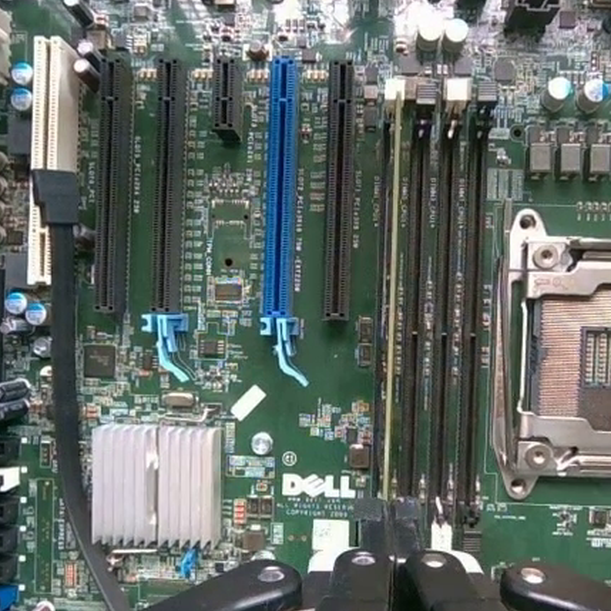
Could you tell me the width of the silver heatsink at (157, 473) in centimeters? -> 4.4 cm
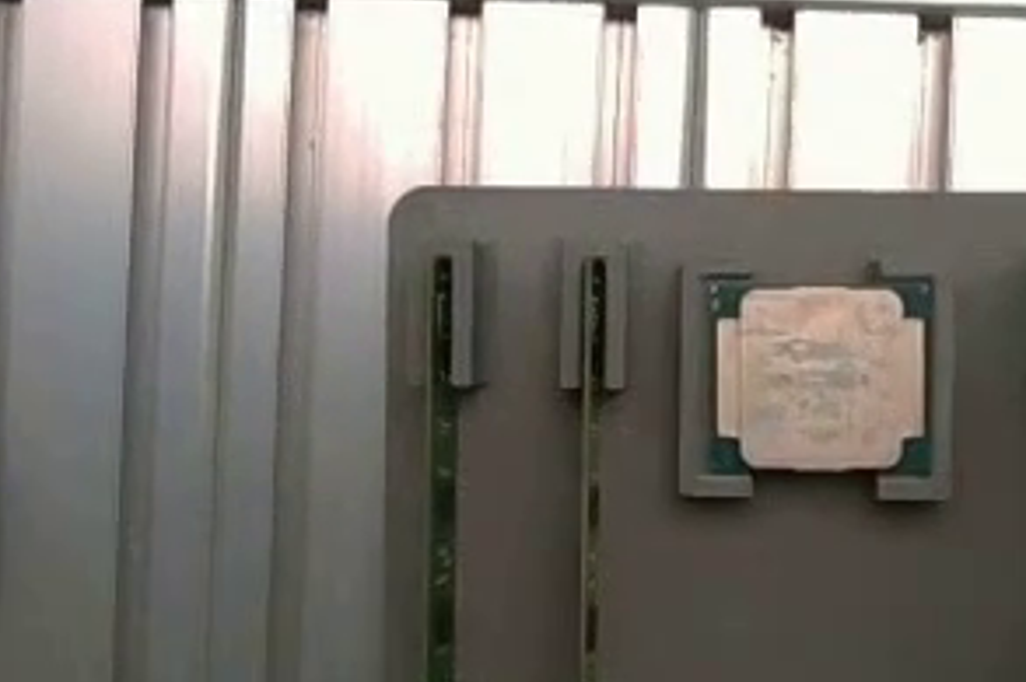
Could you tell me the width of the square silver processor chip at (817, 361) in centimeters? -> 5.0 cm
